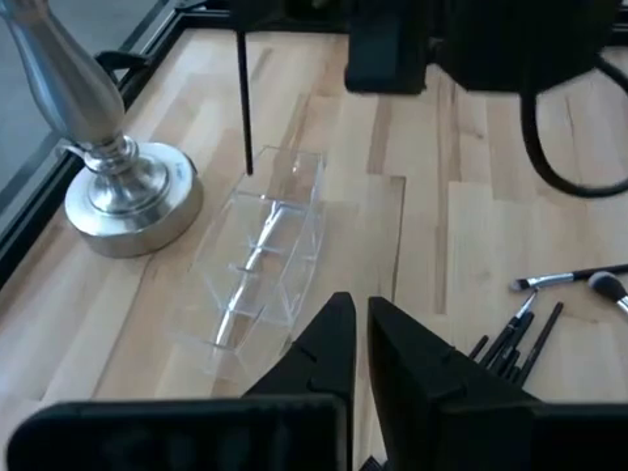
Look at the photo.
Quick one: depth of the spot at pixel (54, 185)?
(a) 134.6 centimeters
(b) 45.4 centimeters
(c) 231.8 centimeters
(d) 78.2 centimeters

b

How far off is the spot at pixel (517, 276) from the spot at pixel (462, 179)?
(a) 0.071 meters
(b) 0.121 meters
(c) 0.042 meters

b

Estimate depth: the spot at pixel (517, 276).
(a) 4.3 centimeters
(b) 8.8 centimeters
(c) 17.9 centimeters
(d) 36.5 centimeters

d

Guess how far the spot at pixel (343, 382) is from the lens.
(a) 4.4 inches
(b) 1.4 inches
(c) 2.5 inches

c

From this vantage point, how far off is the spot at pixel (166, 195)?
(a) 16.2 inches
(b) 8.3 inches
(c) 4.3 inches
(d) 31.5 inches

a

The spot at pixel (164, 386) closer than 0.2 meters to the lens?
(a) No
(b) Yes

a

